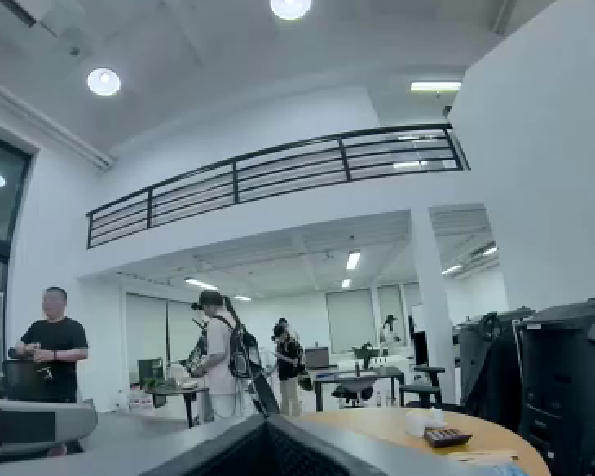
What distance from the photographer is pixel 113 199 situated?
3546mm

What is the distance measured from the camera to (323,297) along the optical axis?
17.810 ft

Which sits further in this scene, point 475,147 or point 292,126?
point 292,126

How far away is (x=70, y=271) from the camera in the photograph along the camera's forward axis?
2.971 metres

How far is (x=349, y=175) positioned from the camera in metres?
3.127

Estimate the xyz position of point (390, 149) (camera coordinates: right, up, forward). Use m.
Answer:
(1.210, 1.187, 3.198)

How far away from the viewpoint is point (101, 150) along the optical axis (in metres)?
3.724

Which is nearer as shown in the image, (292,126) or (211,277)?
(292,126)

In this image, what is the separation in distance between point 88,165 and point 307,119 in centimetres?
385.4

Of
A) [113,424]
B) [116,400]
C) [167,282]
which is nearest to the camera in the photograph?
[113,424]

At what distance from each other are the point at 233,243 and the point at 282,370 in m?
1.805

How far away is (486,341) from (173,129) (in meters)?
4.721

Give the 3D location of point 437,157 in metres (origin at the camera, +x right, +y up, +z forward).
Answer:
(1.828, 1.110, 3.093)

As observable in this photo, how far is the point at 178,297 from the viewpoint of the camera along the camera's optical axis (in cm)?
479.8

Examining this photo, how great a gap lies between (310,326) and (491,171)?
435.8cm

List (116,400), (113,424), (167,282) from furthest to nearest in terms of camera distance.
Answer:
(167,282), (116,400), (113,424)

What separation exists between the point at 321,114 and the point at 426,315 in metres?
3.008

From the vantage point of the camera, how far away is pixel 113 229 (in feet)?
10.919

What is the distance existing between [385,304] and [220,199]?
4.165 m

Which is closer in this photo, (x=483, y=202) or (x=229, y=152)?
(x=483, y=202)

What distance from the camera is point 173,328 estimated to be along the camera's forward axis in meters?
4.664

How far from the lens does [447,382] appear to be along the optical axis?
2085 mm

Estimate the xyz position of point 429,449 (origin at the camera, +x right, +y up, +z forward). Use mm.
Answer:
(404, -580, 506)
